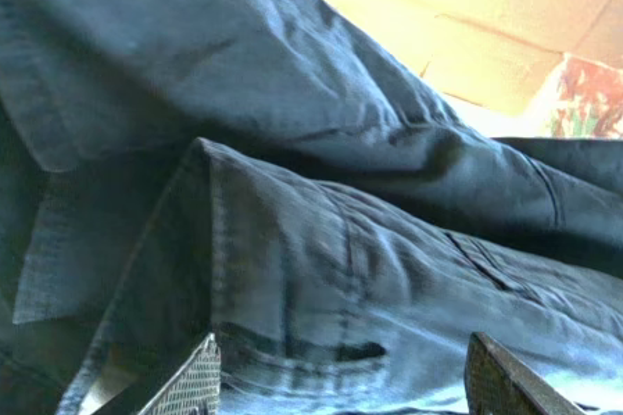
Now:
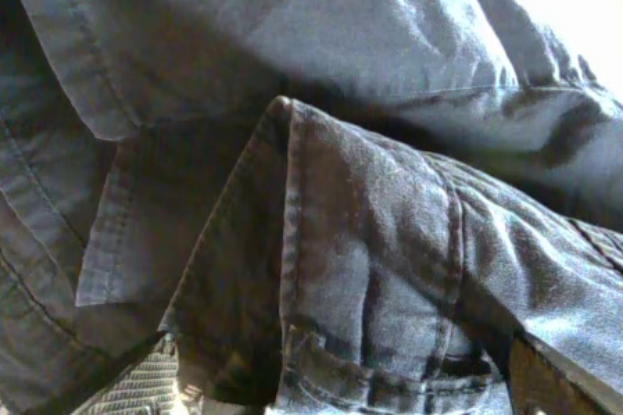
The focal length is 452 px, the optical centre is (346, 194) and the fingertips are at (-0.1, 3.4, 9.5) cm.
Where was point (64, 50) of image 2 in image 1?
[19, 94]
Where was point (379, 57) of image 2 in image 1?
[287, 97]
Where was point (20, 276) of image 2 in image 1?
out of view
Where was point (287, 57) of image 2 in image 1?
[213, 98]
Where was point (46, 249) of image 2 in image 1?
out of view
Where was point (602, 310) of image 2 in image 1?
[462, 297]
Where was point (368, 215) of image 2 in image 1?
[280, 237]
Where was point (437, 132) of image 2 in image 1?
[337, 156]
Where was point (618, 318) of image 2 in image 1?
[474, 302]
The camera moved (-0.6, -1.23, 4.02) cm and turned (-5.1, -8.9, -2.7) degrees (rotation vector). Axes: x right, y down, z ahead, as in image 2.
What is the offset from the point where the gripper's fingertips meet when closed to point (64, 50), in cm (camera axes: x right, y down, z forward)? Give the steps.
Same point in image 1: (19, 94)
Lens distortion: small
Corrected for the turn = (19, 94) rotated by (5.1, 8.9, 2.7) degrees = (115, 49)
Parallax in x = 115 − 64 = 51 px
Pixels from centre = 115 − 346 = -231 px
Depth = (focal length × move right − pixels from centre × move ahead) / parallax = (452 × (-0.6) − (-231) × 4.02) / 51 = (-271.2 − (-928.62)) / 51 = 657.42 / 51 = 12.9 cm
Right of the camera ≈ -8.2 cm
Down from the camera ≈ -4.2 cm
Offset = (right, down, depth) − fingertips = (-8.2, -4.2, 12.9) − (-0.1, 3.4, 9.5) = (-8.1, -7.6, 3.4) cm
Would closing now pinch that exact spot? no
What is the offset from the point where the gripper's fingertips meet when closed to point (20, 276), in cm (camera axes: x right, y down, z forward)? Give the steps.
Same point in image 1: out of view, so can't triangulate
Depth ≈ 18.7 cm
Right of the camera ≈ -13.7 cm
Down from the camera ≈ 3.5 cm
Offset = (right, down, depth) − fingertips = (-13.7, 3.5, 18.7) − (-0.1, 3.4, 9.5) = (-13.6, 0.1, 9.2) cm
Would closing now pinch that exact spot? no
